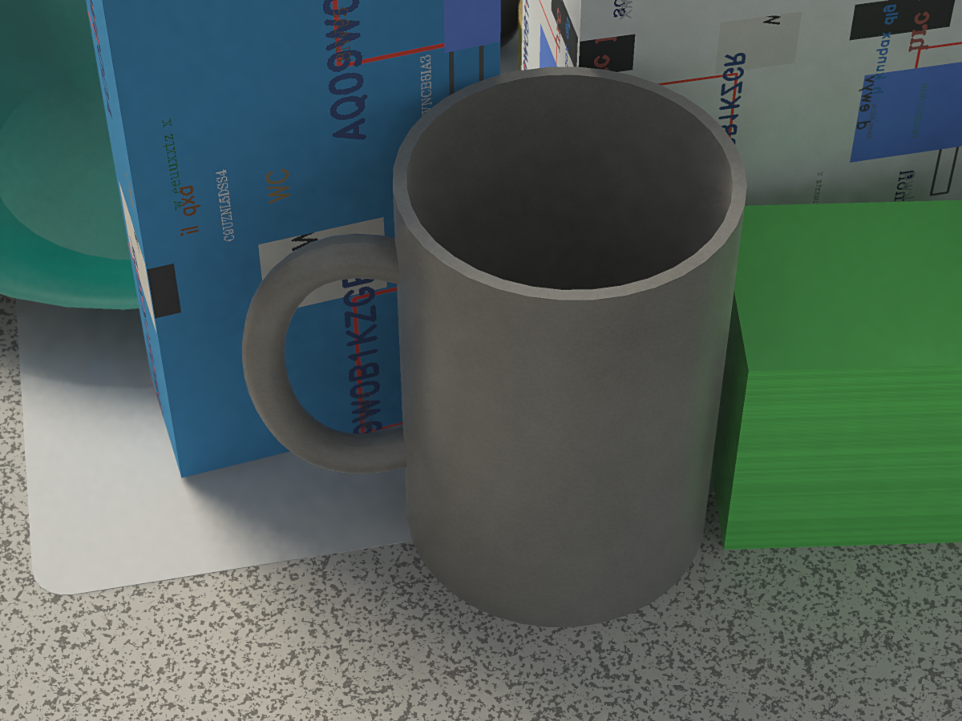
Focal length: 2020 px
Operator: Guess how far point (440, 537) is from the lens.
Robot: 48.8 cm.
Operator: What's the straight distance from the mug seen at (535, 382) over to point (123, 519)?
Robot: 13.9 cm.
Operator: In the actual world, point (520, 486) is how far from point (746, 253)?
Robot: 8.4 cm.
Operator: What's the distance from my viewpoint to point (746, 253)?
Robot: 48.8 cm.
